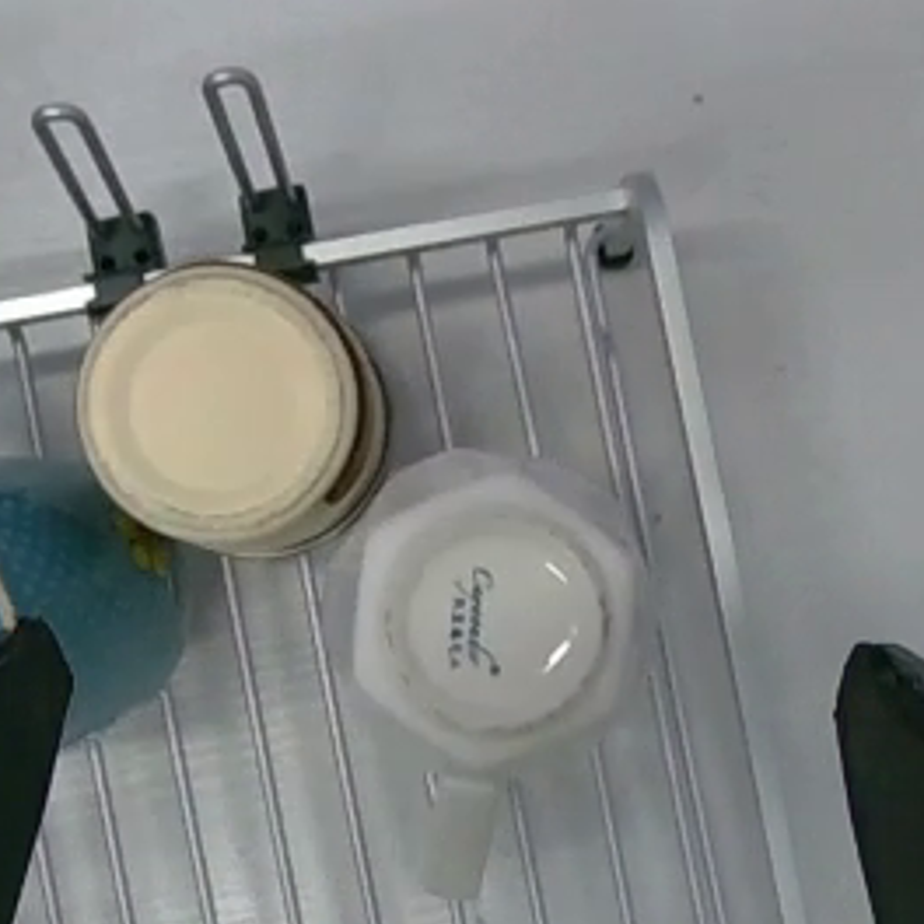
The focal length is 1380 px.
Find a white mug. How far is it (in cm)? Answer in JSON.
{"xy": [498, 628], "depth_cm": 28.9}
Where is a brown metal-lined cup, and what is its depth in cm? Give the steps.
Pixel: (229, 407)
Endpoints: (231, 264), (231, 554)
Size in pixels = 554 - 264 = 290 px
Real size ~ 6.7 cm
Distance from the camera = focal length * real size / size in pixels = 1380 * 6.7 / 290 = 31.9 cm
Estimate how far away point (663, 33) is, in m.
0.46
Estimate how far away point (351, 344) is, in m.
0.33
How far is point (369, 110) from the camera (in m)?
0.45
